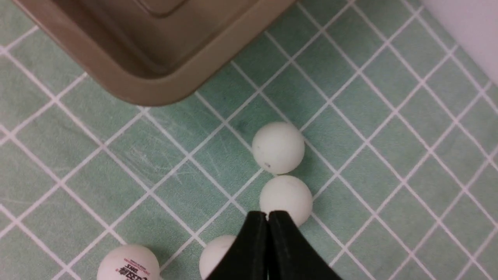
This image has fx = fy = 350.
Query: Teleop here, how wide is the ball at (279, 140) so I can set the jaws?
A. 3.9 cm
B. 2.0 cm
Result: A.
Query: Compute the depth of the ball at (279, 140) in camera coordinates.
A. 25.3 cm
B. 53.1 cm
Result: A.
